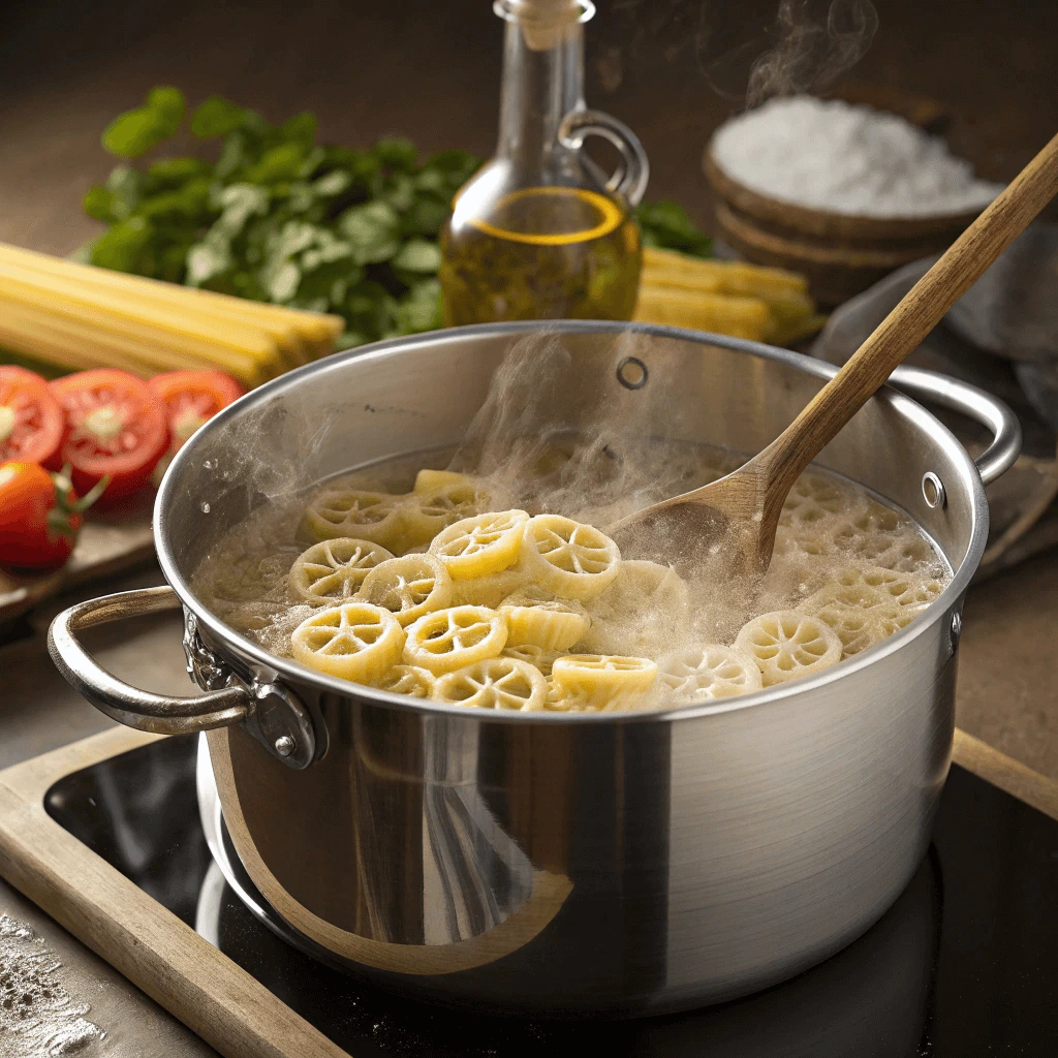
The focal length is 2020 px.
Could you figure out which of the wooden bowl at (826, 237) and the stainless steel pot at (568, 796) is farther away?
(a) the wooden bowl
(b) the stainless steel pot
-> (a) the wooden bowl
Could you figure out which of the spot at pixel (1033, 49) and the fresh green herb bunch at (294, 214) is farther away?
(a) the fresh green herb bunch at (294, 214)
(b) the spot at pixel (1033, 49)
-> (b) the spot at pixel (1033, 49)
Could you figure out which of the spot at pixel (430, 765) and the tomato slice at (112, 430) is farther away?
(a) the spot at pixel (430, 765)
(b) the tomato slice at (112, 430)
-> (b) the tomato slice at (112, 430)
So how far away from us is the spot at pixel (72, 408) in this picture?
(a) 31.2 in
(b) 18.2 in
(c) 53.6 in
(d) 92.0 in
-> (a) 31.2 in
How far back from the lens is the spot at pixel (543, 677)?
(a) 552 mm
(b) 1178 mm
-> (a) 552 mm
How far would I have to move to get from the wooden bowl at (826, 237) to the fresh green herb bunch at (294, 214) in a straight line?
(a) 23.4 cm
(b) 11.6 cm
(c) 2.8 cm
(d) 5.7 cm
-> (a) 23.4 cm
